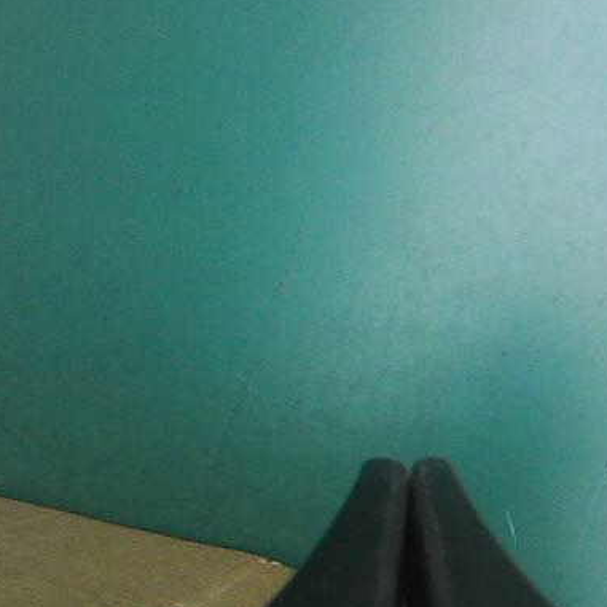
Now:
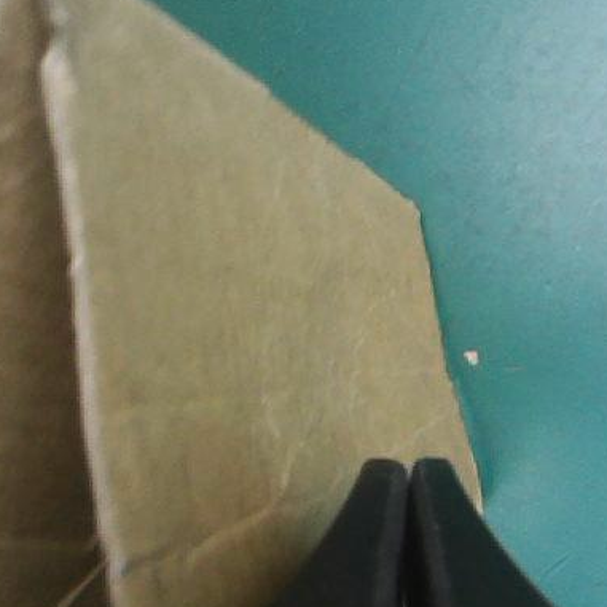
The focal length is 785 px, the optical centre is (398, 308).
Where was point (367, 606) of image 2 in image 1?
on the gripper
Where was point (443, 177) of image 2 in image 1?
[291, 520]
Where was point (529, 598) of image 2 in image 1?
on the gripper
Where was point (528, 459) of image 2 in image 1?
out of view
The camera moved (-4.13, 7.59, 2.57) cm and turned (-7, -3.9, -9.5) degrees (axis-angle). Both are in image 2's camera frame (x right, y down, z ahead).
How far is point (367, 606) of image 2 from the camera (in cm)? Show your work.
Match in image 1: it moves with the camera, so can't triangulate
Estimated depth: about 7.9 cm
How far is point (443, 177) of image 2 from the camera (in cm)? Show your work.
Match in image 1: (291, 520)
Lens distortion: small
Corrected for the turn = (291, 520) rotated by (7, 3.9, 9.5) degrees = (322, 404)
Parallax in y = 404 - 177 = 227 px
Pixels from centre = 404 - 308 = 96 px
Depth = (focal length * move down - pixels from centre * move ahead) / parallax = (785 * 7.59 - 96 * 2.57) / 227 = (5958.15 - 246.72) / 227 = 5711.43 / 227 = 25.2 cm
